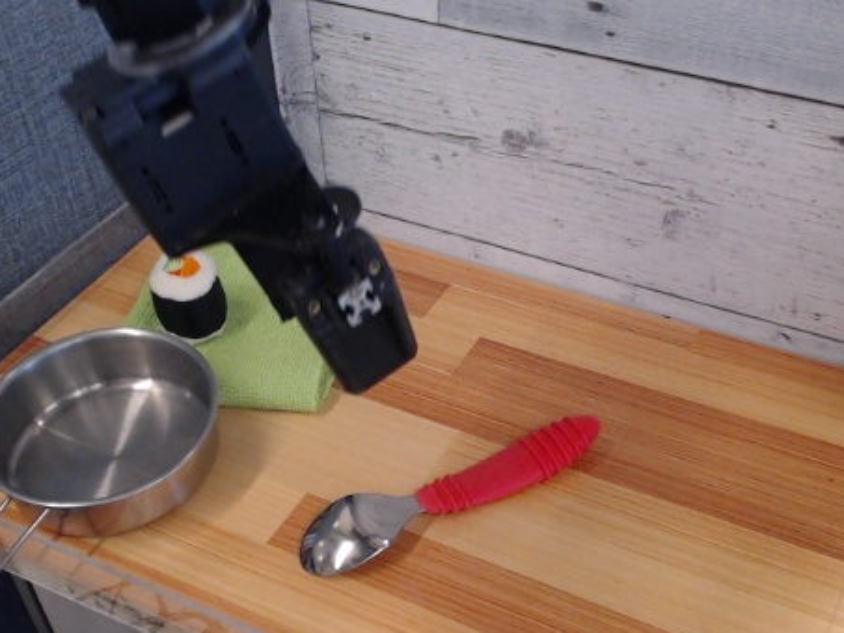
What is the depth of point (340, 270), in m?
0.300
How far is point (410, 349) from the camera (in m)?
0.339
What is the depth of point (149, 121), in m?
0.289
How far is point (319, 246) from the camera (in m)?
0.290
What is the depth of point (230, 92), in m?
0.295
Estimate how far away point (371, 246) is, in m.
0.308
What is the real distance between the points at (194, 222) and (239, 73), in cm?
4.2
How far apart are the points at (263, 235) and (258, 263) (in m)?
0.073
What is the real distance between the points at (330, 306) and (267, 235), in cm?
2.6
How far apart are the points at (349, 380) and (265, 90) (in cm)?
8.5
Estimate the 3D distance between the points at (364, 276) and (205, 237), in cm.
4.6
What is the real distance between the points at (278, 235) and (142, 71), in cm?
5.2
